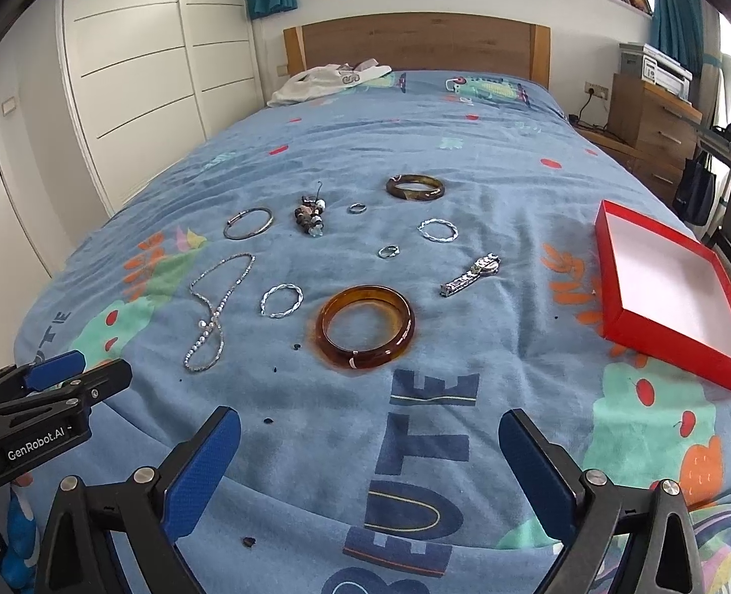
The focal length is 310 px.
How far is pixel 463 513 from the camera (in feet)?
0.469

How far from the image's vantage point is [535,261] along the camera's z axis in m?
0.269

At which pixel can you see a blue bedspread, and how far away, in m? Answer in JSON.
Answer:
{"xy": [413, 128], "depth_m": 0.645}

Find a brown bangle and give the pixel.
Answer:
(414, 186)

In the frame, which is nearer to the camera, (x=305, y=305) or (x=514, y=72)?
(x=305, y=305)

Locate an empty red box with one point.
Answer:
(670,292)

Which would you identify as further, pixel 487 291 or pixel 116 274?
pixel 116 274

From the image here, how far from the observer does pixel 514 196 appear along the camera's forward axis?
1.207 feet

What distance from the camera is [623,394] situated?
0.529 feet

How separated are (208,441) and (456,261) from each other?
0.831ft

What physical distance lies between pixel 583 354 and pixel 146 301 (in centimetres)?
44.6

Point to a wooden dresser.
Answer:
(658,123)

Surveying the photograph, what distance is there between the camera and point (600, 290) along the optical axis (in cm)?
23.8

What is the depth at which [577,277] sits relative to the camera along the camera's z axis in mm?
252

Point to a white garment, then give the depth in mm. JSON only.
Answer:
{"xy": [328, 80], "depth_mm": 1254}

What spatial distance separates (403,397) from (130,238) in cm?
54.7

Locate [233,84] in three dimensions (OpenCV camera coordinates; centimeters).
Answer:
(-81.0, -133.1, 146.3)

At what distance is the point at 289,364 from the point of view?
22.2cm

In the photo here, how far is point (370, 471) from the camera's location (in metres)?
0.169

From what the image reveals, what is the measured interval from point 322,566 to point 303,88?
5.596 feet

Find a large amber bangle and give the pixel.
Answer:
(366,326)

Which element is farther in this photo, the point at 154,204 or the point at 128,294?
the point at 154,204

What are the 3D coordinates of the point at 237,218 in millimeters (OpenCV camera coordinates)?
(-177, -111, 398)
